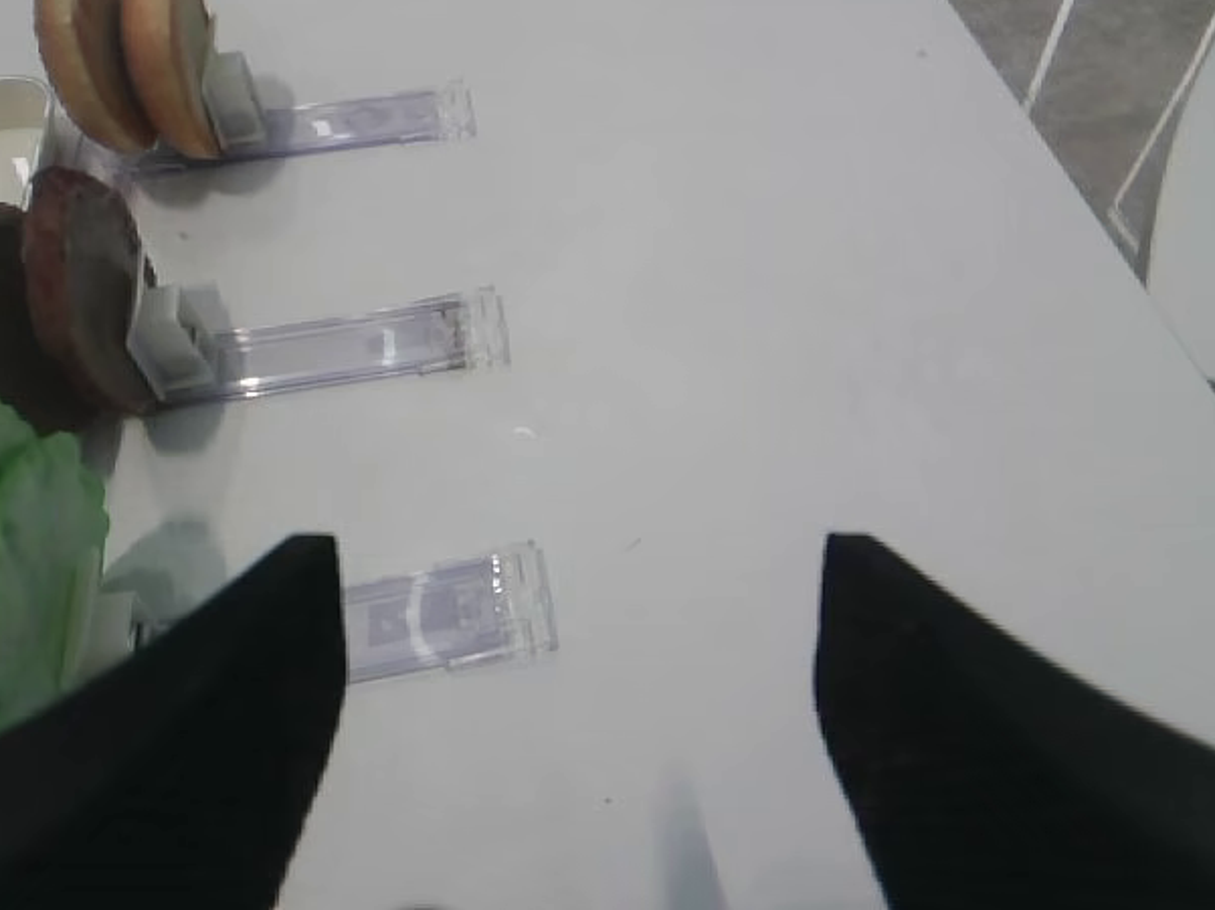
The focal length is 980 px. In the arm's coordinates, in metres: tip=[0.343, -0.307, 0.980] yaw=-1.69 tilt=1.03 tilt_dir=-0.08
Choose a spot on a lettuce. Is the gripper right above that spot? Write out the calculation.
Lettuce: pixel (11, 569)
Going straight down, the gripper lands at: (613, 899)
Gap right in the image ≈ -0.133 m
Gap up in the image ≈ 0.051 m
Image right, in the arm's axes = (cos(yaw), sin(yaw)) = (cos(-1.69), sin(-1.69)) = (-0.119, -0.993)
Image up, in the arm's axes = (-sin(yaw), cos(yaw)) = (0.993, -0.119)
Move = gap right · image right + gap up · image up = -0.133 · (-0.119, -0.993) + 0.051 · (0.993, -0.119) = (0.066, 0.126) m
Goal = tip + move = (0.343, -0.307) + (0.066, 0.126) = (0.409, -0.181) m
Length of the move = √(0.066² + 0.126²) = 0.142 m
Lined up (within 0.02 m)? 0.142 ≥ 0.02, so no
